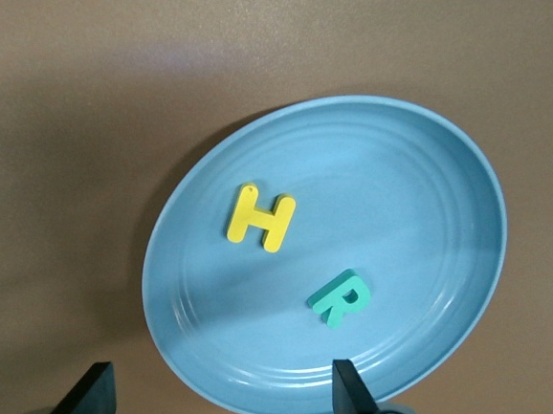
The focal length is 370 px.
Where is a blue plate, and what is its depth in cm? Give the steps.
Position in the image: (419, 153)
Edge pixels: (144, 312), (504, 202)
Span in pixels = √((504 - 144)² + (312 - 202)²) = 376 px
Actual span ≈ 19.2 cm
Distance from the camera = focal length · actual span / span in pixels = 370 · 19.2 / 376 = 18.9 cm
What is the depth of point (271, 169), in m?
0.186
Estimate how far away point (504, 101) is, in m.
0.195
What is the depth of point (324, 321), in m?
0.226
